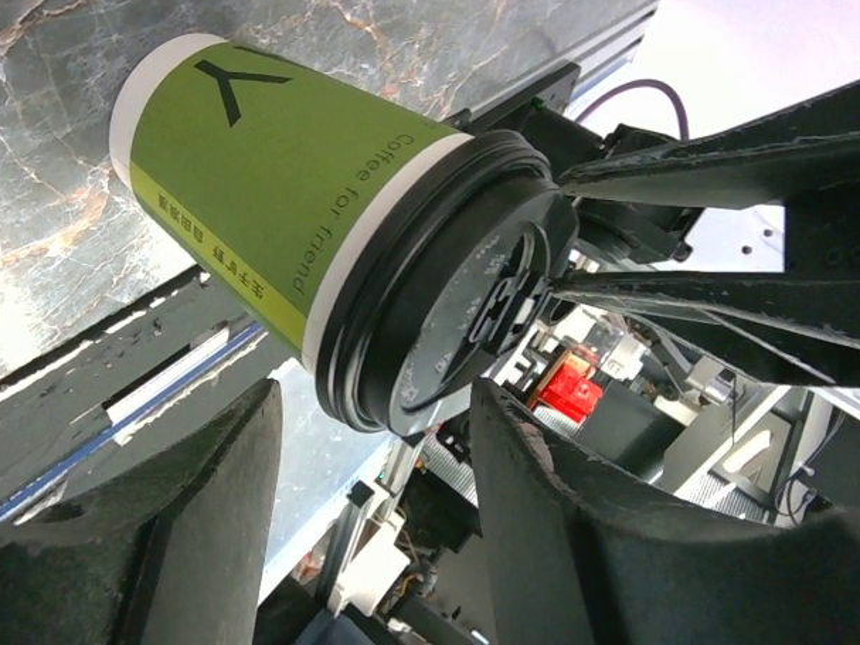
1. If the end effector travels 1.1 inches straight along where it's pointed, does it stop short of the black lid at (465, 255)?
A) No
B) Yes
A
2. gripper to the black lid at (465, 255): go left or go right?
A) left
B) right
B
